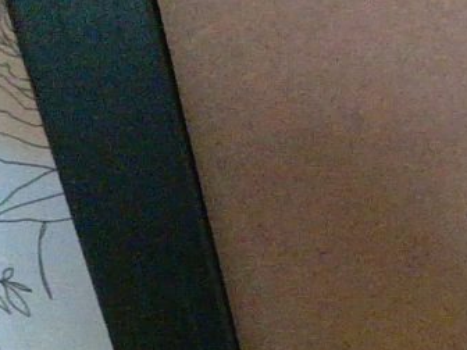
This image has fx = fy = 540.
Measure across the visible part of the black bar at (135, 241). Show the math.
Physical size ≈ 1.6 cm
Edge pixels: (86, 257), (206, 220)
Apparent size = √((206 - 86)² + (257 - 220)²) = 126 px
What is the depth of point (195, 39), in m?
0.073
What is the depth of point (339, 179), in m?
0.080
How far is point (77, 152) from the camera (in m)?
0.066
